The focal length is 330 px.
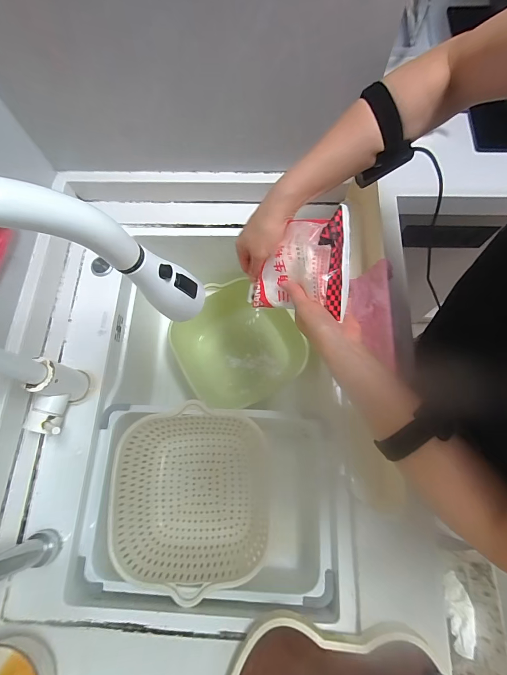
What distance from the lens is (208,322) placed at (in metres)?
0.751

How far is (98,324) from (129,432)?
0.608 ft

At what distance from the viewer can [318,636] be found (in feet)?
1.256

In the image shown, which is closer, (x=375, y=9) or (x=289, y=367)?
(x=375, y=9)

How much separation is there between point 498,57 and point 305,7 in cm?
22.9

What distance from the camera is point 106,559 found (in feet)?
1.523

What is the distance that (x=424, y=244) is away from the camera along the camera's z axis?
30.43 inches

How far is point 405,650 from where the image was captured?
0.369 metres

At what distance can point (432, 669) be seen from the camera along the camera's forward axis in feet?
1.189

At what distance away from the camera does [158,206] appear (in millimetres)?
622

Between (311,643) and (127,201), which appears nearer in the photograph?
(311,643)

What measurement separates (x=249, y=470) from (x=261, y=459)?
0.029 meters

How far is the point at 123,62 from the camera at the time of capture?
477mm

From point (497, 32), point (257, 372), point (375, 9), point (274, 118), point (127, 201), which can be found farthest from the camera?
point (257, 372)

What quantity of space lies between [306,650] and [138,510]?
0.972ft

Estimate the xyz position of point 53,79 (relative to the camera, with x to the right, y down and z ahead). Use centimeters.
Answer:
(-28.8, -37.3, 47.6)

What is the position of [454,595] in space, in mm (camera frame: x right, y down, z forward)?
(322, 413, 528)

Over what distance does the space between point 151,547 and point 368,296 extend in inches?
19.77

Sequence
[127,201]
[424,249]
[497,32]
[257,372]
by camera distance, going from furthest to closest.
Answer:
[424,249] > [257,372] > [127,201] > [497,32]

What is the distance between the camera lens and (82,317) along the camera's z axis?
548 millimetres

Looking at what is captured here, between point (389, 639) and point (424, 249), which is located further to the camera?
point (424, 249)

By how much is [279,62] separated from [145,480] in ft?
2.130

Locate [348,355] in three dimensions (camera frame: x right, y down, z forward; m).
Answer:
(0.100, 0.019, 0.347)
